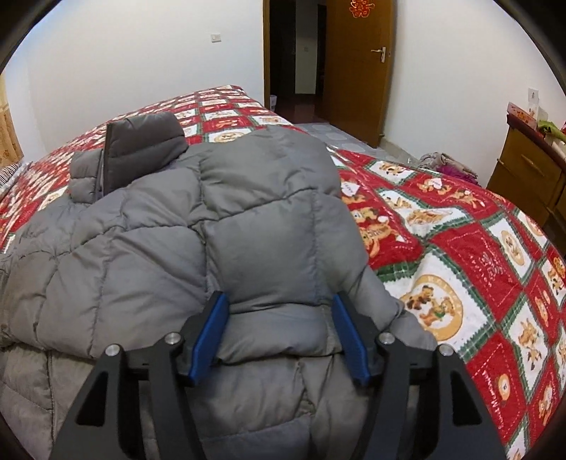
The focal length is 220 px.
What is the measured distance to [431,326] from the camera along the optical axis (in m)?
0.104

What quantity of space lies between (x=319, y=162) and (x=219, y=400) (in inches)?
6.77

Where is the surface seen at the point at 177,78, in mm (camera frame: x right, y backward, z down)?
(-879, -1348, -1434)

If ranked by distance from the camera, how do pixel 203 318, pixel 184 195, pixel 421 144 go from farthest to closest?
1. pixel 421 144
2. pixel 184 195
3. pixel 203 318

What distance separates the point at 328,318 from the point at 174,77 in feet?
7.003

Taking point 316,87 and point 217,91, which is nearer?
point 217,91

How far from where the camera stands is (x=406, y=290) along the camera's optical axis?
134 millimetres

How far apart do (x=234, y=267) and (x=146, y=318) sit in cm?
5.8

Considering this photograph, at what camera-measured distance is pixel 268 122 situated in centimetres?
39.2

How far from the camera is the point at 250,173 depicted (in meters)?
0.144

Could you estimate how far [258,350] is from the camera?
8.5 cm

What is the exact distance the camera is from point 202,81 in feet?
4.814

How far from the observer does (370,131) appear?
67.89 inches

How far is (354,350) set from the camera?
0.235ft

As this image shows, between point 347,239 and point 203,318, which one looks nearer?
point 203,318

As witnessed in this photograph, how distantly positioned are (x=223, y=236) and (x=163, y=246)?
0.039 meters

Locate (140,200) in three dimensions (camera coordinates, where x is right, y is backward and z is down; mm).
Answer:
(-106, -142, -32)

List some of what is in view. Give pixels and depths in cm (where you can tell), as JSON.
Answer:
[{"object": "bed", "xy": [478, 248]}, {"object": "sleeve", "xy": [283, 283], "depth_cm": 10.8}, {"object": "wooden dresser", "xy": [531, 177]}, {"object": "jacket", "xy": [198, 241], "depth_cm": 12.8}]
